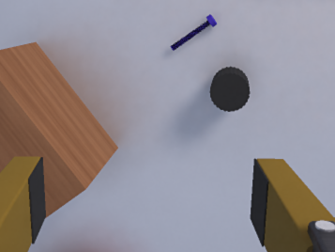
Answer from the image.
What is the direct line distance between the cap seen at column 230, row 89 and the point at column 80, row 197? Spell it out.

Fourteen centimetres.

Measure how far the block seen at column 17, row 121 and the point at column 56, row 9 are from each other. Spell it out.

Nine centimetres.

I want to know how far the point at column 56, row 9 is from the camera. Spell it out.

Thirty-one centimetres.

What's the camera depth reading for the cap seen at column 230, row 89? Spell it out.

Twenty-eight centimetres.

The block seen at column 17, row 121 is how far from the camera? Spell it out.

Twenty-five centimetres.

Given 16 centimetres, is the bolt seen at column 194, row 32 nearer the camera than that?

No.

